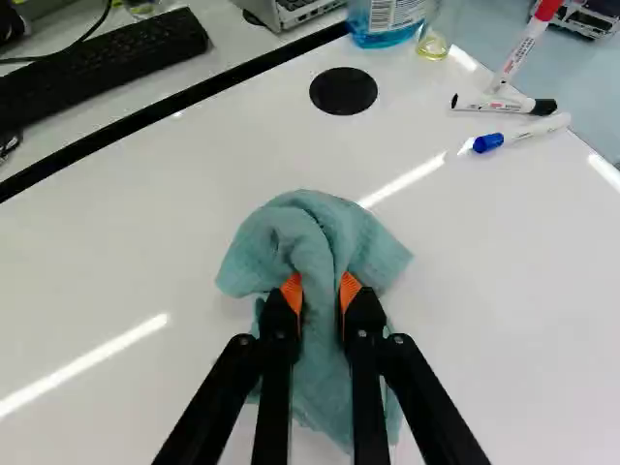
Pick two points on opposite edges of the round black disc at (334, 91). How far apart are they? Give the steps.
True span ~ 9.0 cm
Endpoints: (309, 91), (377, 91)
Span in the image = 377 - 309 = 68 px
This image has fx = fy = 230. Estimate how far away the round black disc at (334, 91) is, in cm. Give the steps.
Depth = focal length * true span / span in the image = 230 * 9.0 / 68 = 30.4 cm
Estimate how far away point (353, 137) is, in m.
0.28
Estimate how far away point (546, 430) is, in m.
0.17
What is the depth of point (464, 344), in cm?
19.8
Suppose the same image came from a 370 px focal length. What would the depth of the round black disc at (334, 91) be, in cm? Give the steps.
Depth = focal length * true span / span in the image = 370 * 9.0 / 68 = 49.0 cm
